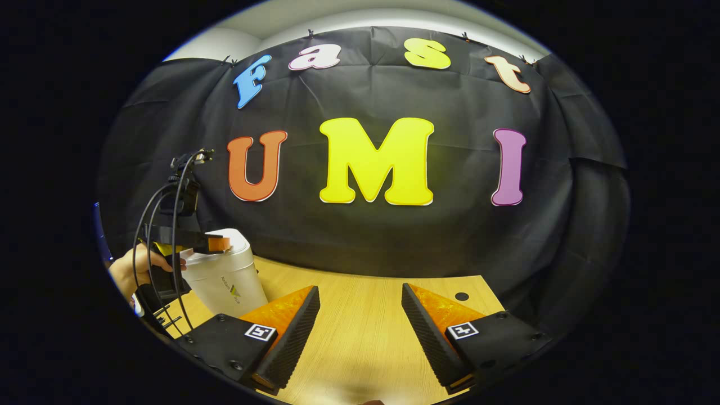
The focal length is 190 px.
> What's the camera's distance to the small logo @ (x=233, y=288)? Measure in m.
0.316 m
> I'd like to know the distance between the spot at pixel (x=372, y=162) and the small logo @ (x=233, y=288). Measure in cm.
61.2 cm
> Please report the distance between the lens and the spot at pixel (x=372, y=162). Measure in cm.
59.6 cm
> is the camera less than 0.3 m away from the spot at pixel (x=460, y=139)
no
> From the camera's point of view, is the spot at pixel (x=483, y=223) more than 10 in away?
yes
